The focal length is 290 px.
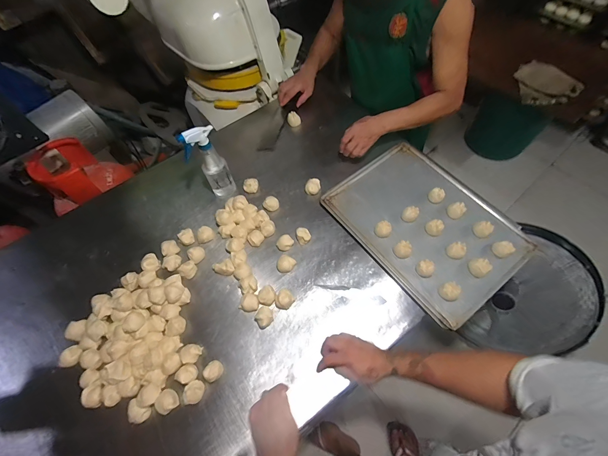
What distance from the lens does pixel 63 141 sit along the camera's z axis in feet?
3.198

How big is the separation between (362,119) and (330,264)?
0.440 metres

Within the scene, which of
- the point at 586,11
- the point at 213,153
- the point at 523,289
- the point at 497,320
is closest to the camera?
the point at 213,153

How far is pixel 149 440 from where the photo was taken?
60.0 cm

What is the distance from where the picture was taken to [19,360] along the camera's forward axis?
26.64 inches

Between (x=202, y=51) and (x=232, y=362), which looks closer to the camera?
(x=232, y=362)

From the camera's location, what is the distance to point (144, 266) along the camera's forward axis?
0.736 m

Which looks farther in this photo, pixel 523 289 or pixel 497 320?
pixel 497 320

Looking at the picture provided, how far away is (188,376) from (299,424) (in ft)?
0.828

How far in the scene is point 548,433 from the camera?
0.959ft

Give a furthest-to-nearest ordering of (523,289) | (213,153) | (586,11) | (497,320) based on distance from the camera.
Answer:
(586,11) → (497,320) → (523,289) → (213,153)

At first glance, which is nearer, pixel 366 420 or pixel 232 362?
pixel 232 362

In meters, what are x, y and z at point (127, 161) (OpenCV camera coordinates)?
(-1.001, -0.380, 1.622)

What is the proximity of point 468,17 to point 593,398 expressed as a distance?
2.650 feet

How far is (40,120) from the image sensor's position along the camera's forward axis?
1117mm

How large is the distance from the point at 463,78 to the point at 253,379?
938 mm

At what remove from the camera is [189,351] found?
644 millimetres

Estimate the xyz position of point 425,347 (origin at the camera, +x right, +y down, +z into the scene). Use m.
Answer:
(0.271, 0.266, 0.638)

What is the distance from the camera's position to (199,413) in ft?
1.982

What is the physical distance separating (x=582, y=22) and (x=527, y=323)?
1.565 metres

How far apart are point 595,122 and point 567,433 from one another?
2.158m

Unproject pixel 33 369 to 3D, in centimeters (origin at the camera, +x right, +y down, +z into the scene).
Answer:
(-62.3, 32.6, 65.8)

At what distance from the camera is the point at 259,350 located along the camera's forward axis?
658 millimetres
